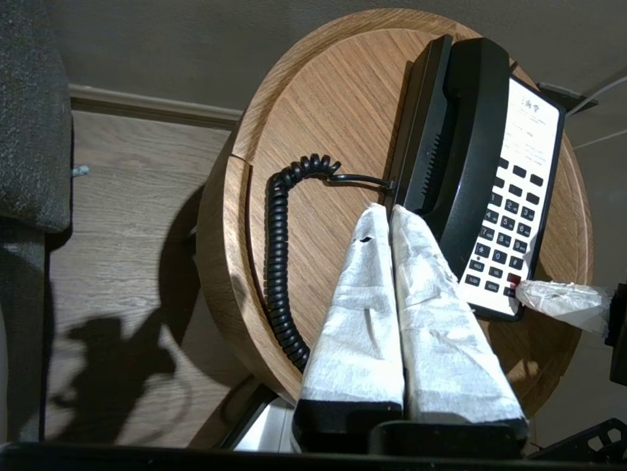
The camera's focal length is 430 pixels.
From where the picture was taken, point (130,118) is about 0.846 m away.
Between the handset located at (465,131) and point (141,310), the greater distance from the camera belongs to point (141,310).
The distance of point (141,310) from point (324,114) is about 0.630 m.
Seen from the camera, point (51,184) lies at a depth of 0.546 m.
